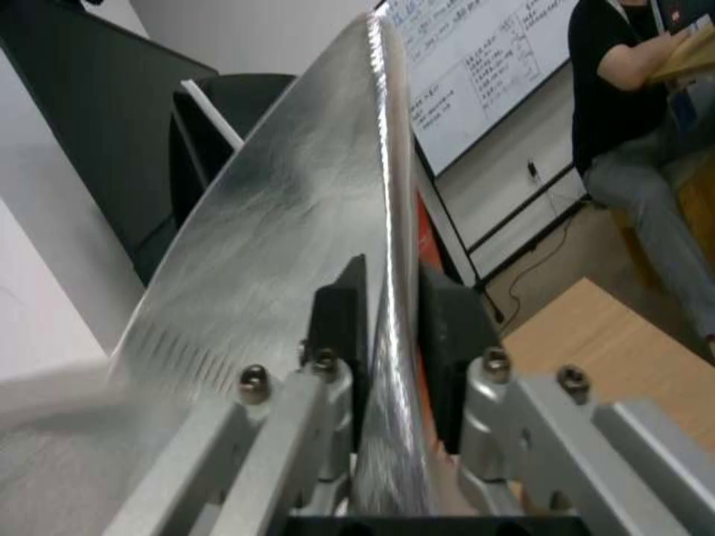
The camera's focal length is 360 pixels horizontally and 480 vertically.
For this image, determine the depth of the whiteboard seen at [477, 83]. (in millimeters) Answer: 2143 millimeters
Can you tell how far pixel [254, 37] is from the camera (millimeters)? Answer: 2317 millimeters
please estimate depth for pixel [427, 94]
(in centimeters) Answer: 218.7 centimeters
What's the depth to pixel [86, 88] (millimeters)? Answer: 724 millimeters
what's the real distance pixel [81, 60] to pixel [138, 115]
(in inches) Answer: 5.0 inches
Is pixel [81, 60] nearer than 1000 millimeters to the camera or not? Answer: Yes
